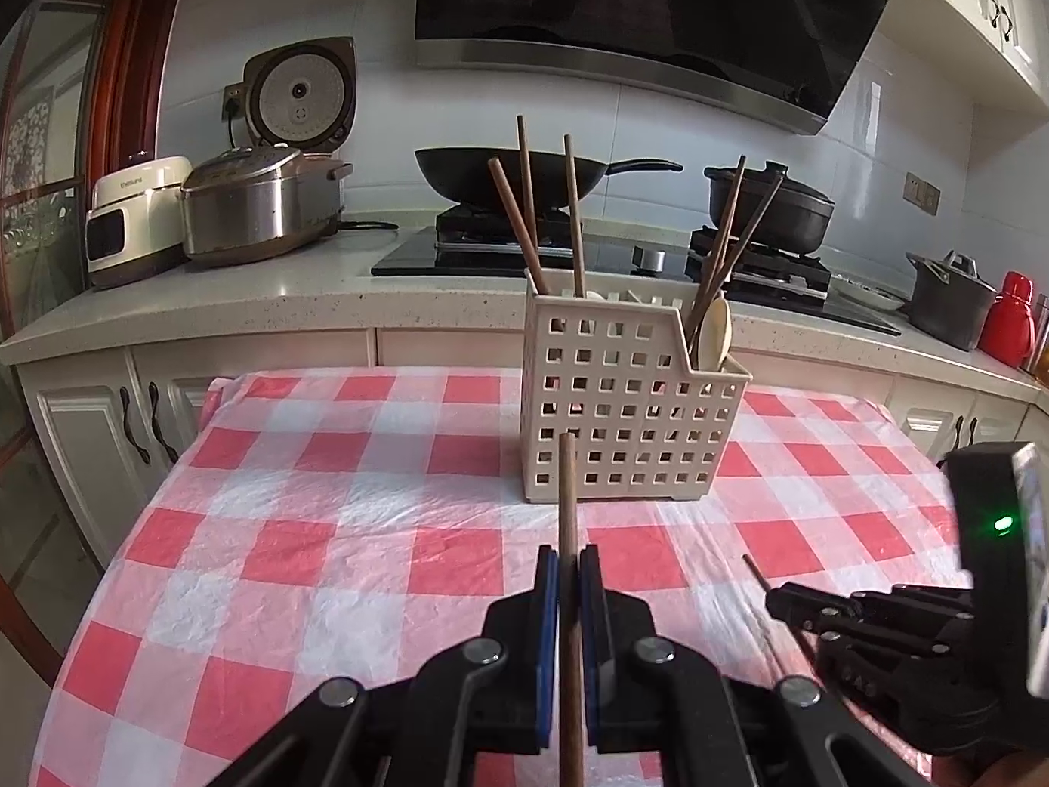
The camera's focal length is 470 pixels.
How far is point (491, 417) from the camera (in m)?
0.421
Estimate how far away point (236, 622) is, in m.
0.202
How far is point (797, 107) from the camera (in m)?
0.741
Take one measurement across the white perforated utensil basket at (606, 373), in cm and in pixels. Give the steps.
Actual span ≈ 16.2 cm
Edges: (631, 498), (641, 277)
Span in pixels = √((641 - 631)² + (498 - 277)²) = 221 px
